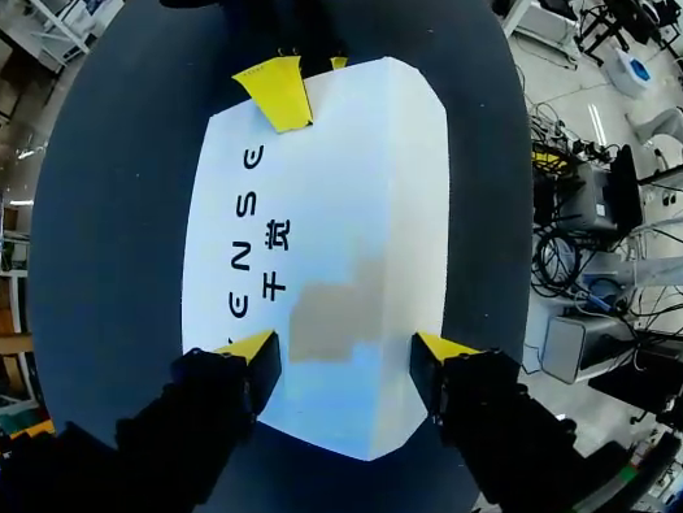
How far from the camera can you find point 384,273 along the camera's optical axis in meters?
0.10

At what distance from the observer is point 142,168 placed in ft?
0.69

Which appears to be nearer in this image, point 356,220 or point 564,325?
point 356,220

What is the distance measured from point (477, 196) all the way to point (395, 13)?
0.721ft

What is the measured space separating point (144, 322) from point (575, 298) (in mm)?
1210

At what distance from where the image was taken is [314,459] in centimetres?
19.4

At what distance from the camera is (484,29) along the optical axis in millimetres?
201

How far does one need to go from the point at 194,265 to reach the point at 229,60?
8.29 inches

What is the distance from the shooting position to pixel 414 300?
0.12 m

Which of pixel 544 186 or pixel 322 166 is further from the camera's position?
pixel 544 186

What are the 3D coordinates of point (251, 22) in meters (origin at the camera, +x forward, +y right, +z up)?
(0.210, -0.104, 0.257)

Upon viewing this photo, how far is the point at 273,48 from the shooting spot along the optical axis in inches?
8.16

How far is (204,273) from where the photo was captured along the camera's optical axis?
153 millimetres

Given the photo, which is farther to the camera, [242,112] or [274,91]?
[242,112]

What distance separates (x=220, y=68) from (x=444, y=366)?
0.30 metres

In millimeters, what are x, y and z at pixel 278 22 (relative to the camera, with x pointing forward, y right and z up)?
(209, -70, 248)

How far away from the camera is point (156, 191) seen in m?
0.21
